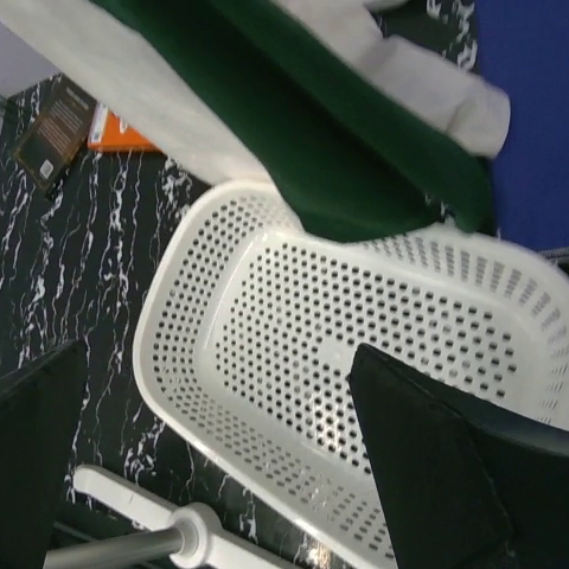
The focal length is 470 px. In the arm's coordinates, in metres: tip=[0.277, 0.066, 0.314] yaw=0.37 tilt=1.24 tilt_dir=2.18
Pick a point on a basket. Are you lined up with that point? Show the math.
Basket: at (260, 308)
Spot straight below the gripper: (425, 396)
Offset right in the image: about -0.153 m
Offset up in the image: about 0.098 m
Image right, in the arm's axes = (cos(yaw), sin(yaw)) = (cos(0.37), sin(0.37)) = (0.932, 0.362)
Image up, in the arm's axes = (-sin(yaw), cos(yaw)) = (-0.362, 0.932)
Move = offset right * image right + offset up * image up = -0.153 * (0.932, 0.362) + 0.098 * (-0.362, 0.932) = (-0.178, 0.036) m
Goal = tip + move = (0.277, 0.066) + (-0.178, 0.036) = (0.099, 0.102) m
Distance to move = sqrt((-0.178)^2 + 0.036^2) = 0.182 m
Lined up (within 0.02 m)? 0.182 >= 0.02, so no
